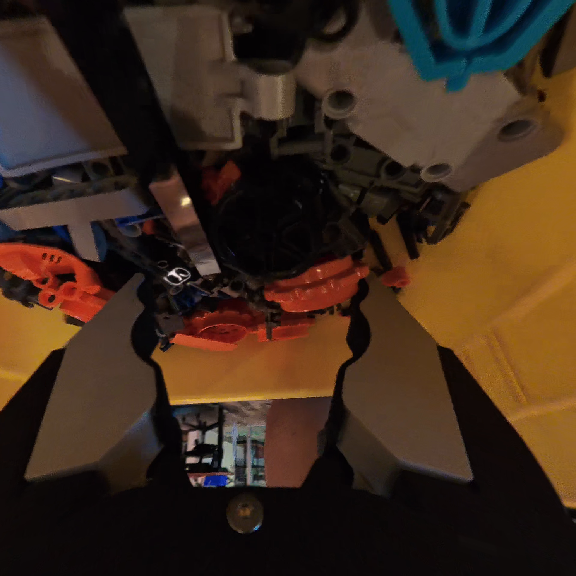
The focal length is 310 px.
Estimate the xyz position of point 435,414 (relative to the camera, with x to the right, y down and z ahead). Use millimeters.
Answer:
(32, 28, 73)

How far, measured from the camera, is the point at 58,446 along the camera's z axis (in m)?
0.06

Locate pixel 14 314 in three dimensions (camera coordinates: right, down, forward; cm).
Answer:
(-12.3, 1.2, 12.7)

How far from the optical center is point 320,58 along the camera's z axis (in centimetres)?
5.7

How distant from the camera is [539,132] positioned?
0.07 m

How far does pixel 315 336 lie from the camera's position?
204 mm

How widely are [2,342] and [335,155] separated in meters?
0.15

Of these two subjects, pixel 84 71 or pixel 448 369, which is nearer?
pixel 84 71

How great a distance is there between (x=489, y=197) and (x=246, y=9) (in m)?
0.09

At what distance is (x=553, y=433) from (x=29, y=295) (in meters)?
0.20

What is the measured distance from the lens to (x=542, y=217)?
8.6 centimetres

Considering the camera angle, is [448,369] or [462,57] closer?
[462,57]

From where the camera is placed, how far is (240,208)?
8.3cm

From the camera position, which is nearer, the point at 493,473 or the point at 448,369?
the point at 493,473

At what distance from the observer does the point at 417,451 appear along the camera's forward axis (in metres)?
0.07

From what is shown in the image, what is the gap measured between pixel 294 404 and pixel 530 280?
0.25 m

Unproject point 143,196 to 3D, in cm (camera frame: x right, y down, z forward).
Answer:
(-3.9, -2.4, 8.0)

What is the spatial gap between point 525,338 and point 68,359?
0.428 feet

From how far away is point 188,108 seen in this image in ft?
0.20

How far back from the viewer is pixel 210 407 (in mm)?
4178

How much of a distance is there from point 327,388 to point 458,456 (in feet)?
0.42
